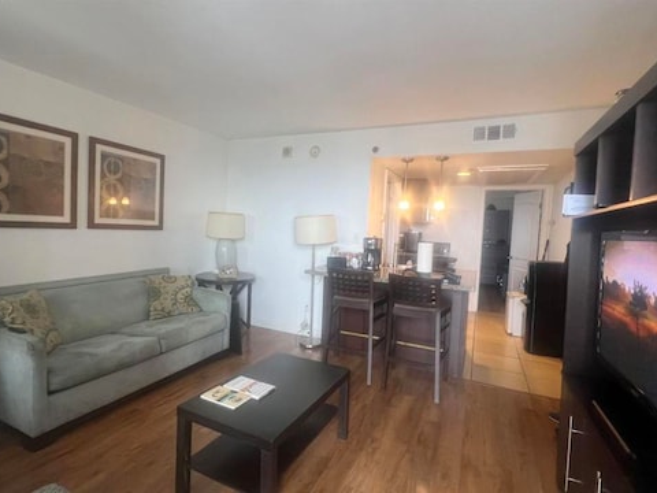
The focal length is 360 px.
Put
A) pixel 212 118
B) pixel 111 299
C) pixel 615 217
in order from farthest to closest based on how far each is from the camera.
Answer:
pixel 212 118
pixel 111 299
pixel 615 217

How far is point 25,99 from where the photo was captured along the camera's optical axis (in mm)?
2607

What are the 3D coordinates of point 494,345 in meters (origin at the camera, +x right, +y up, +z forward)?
(1.99, -1.20, 4.42)

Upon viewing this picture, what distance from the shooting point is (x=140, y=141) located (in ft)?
11.7

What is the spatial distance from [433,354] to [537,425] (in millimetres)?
1058

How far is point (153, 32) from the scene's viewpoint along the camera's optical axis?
209cm

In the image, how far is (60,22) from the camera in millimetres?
1998

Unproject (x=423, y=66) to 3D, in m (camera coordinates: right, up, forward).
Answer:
(0.65, 1.24, 2.51)

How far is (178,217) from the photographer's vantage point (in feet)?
13.4

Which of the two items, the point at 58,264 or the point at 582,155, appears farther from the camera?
the point at 58,264

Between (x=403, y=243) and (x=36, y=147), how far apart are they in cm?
539

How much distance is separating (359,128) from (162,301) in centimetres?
283

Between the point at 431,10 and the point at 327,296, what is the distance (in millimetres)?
2761

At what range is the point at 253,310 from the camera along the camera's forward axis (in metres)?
4.76

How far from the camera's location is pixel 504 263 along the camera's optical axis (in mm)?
8761

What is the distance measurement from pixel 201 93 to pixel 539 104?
299 cm

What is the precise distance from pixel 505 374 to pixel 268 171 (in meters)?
3.50

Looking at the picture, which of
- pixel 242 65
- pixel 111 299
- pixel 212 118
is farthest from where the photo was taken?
pixel 212 118

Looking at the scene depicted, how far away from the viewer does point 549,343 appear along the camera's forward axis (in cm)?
411

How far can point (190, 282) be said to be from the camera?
356 centimetres

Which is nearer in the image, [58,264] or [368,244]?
[58,264]

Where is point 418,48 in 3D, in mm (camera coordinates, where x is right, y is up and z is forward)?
(551, 1232, 2259)
